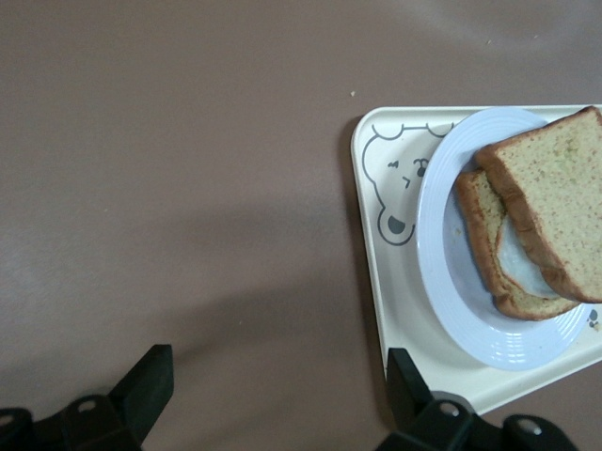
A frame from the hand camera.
- the tray @ (x=393, y=138) distance (gripper tips): 216 mm
- fingertip move to the bread @ (x=544, y=171): 195 mm to the right / 97 mm up / 124 mm forward
- the egg slice @ (x=519, y=268) in-plane gripper correction: 187 mm to the right / 19 mm up
- gripper tip distance to the plate @ (x=506, y=343): 232 mm
